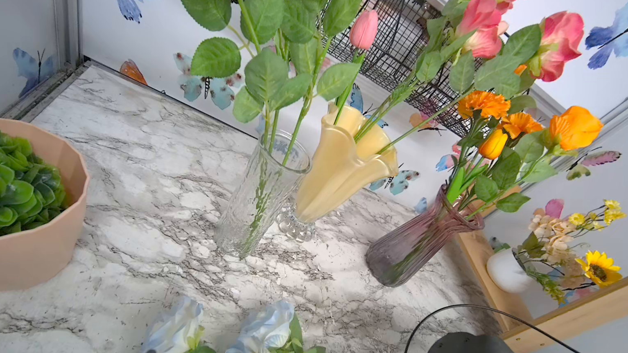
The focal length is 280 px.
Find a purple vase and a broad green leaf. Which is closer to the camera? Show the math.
Purple vase: at (398, 255), depth: about 53.4 cm
Broad green leaf: at (217, 56), depth: about 25.9 cm
Comparison: 25.9 < 53.4
Closer: broad green leaf
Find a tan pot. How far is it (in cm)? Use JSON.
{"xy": [10, 262], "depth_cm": 24.9}
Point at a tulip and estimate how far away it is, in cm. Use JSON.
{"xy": [491, 149], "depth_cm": 46.5}
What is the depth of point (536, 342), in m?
0.592
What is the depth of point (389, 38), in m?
0.572
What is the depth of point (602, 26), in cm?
57.6
